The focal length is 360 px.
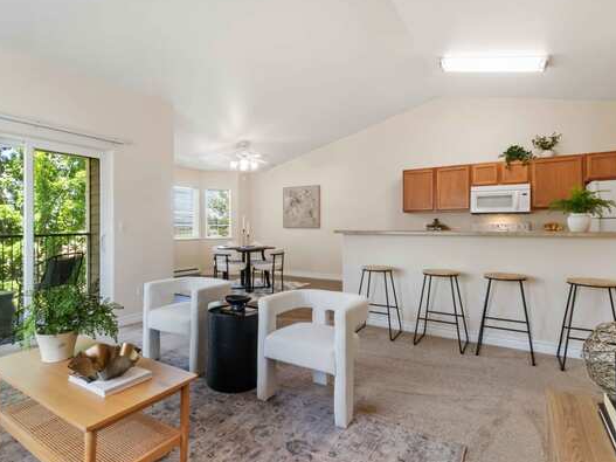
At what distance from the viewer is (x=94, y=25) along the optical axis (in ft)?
9.46

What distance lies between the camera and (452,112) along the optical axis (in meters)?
6.14

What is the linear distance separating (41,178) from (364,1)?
11.2ft

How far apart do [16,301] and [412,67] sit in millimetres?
4998

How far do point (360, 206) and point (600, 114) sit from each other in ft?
12.0

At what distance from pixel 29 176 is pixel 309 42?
301 centimetres

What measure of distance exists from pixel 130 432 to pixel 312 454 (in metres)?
0.89

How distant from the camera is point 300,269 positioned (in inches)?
311

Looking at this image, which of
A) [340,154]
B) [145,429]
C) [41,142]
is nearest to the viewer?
[145,429]

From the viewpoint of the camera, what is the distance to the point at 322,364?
211cm

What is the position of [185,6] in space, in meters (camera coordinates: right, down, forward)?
(-1.00, -1.82, 2.87)

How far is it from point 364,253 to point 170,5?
3163mm

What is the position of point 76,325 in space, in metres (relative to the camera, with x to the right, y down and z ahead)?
(-1.22, 0.50, 1.84)

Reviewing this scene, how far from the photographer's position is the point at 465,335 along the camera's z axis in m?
3.82

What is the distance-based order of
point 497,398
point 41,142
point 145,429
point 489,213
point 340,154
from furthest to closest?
point 340,154, point 489,213, point 41,142, point 497,398, point 145,429

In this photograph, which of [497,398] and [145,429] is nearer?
[145,429]

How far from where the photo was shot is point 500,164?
5589 millimetres

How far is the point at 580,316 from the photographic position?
3422 millimetres

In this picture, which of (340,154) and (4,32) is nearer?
(4,32)

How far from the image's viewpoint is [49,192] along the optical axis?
344 cm

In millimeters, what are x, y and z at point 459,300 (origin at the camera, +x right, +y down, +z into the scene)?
(1549, 708, 3887)

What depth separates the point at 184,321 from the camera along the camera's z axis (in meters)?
2.70

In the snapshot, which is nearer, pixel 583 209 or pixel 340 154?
pixel 583 209
